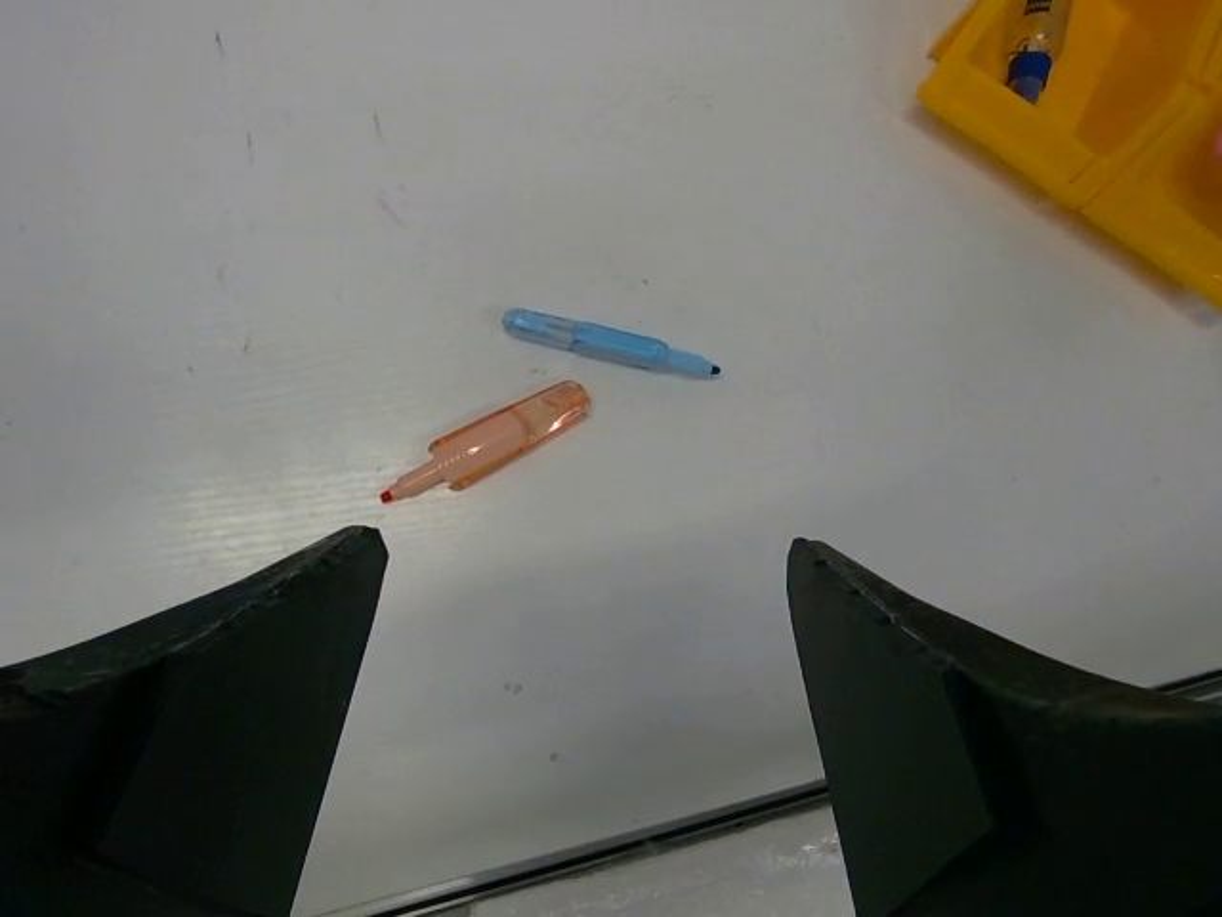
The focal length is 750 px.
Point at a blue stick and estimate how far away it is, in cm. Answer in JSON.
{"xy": [606, 344], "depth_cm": 38.2}
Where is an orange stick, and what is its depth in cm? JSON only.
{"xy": [491, 436], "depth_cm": 37.1}
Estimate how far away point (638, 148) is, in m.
0.415
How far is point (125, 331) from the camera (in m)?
0.355
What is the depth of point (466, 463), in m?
0.368
